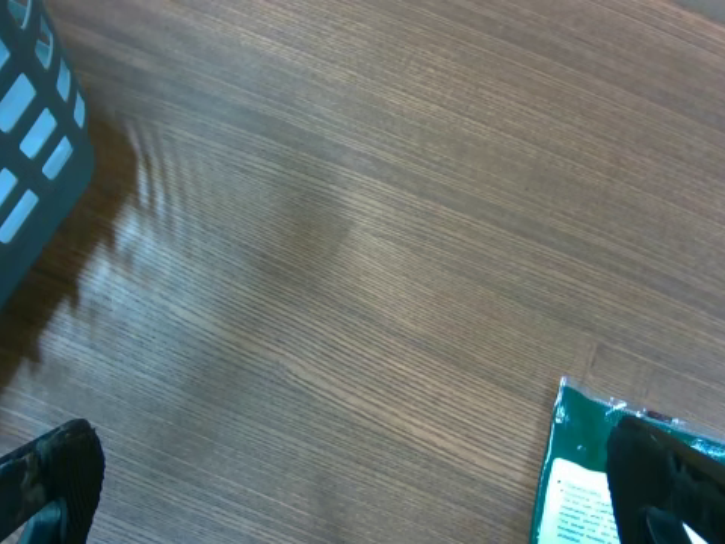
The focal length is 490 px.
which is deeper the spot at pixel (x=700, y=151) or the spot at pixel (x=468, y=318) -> the spot at pixel (x=700, y=151)
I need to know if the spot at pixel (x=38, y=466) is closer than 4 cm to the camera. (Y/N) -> N
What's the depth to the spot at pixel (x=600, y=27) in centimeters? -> 36.0 cm
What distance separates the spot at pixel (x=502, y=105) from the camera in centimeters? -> 33.1 cm
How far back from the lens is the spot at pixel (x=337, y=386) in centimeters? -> 26.8 cm
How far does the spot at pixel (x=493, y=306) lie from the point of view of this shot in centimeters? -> 29.1 cm
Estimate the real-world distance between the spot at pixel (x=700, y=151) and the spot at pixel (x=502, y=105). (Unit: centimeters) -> 14.3 cm
